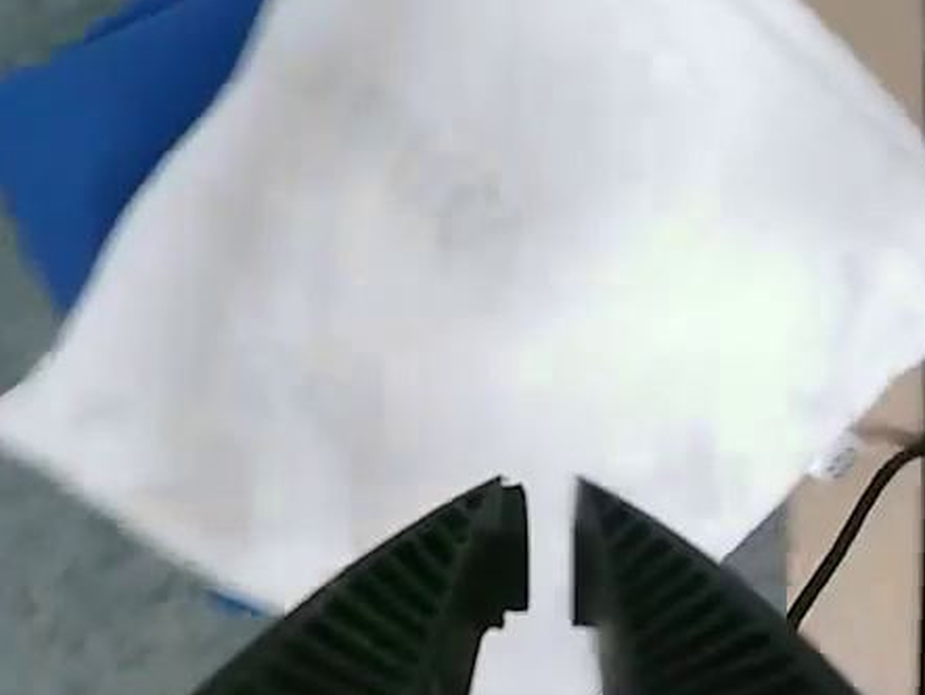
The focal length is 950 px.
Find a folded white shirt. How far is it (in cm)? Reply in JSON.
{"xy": [484, 250], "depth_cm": 25.1}
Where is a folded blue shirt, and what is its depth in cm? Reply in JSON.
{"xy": [107, 101], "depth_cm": 25.8}
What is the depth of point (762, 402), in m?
0.253
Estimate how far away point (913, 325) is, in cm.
24.9
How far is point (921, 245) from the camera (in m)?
0.246
